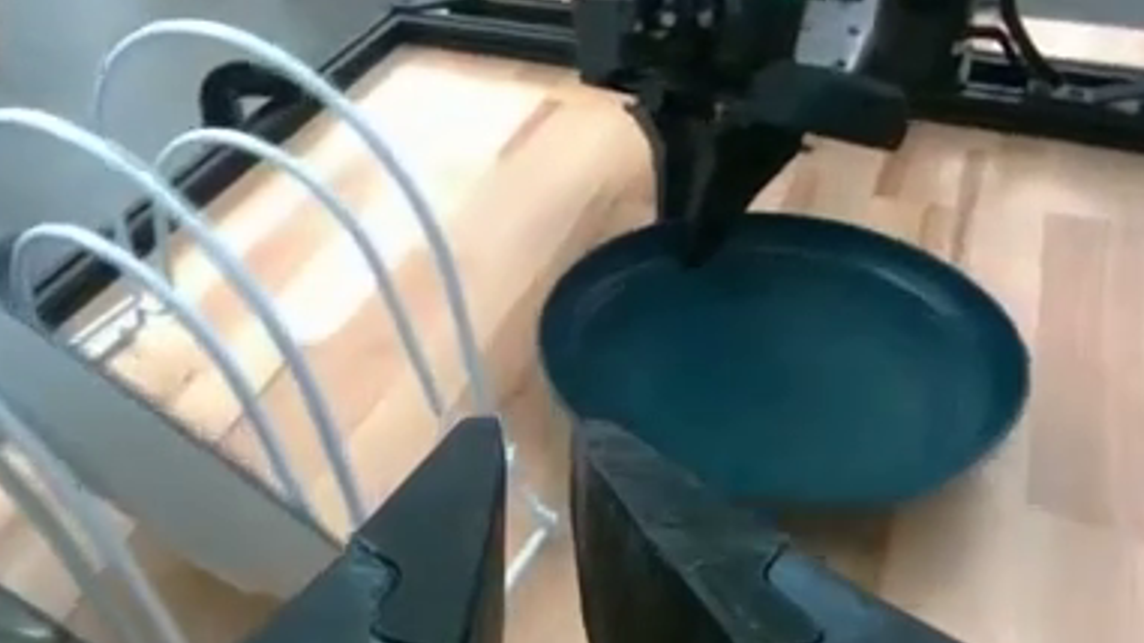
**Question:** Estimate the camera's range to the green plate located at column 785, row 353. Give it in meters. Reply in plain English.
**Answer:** The estimated depth of the green plate located at column 785, row 353 from the camera is 0.440 meters.

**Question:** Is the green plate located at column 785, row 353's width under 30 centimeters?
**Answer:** Yep.

